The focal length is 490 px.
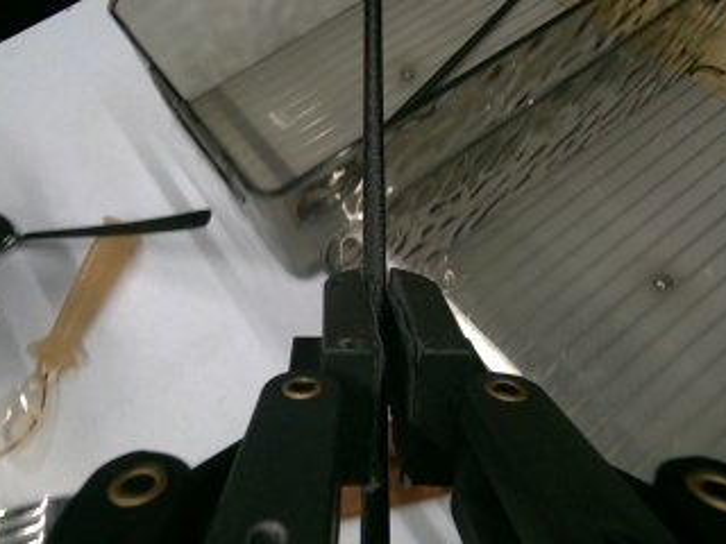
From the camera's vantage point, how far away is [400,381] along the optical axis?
0.082 meters

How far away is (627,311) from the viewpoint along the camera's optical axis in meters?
0.229

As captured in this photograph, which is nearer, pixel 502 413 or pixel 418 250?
pixel 502 413

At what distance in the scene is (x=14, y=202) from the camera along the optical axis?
0.925 feet

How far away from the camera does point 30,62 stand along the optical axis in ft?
1.102

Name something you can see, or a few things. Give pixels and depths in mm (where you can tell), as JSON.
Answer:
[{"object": "chopstick", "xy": [373, 137], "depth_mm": 105}, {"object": "bin", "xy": [221, 125]}]

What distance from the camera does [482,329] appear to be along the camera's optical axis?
229 millimetres

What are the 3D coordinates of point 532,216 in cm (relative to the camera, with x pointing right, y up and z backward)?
(8.4, 2.8, -25.3)

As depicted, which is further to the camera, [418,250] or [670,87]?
[670,87]

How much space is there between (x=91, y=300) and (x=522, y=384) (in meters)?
0.233

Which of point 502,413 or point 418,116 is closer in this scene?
point 502,413

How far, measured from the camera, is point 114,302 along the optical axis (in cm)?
24.8

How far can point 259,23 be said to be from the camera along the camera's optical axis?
0.298m

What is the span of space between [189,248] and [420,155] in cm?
13.2

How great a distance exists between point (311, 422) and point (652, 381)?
0.656 ft

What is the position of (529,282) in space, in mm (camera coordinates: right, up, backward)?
(78, -5, -238)

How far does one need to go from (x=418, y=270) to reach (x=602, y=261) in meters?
0.085

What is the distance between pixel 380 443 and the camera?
81 mm
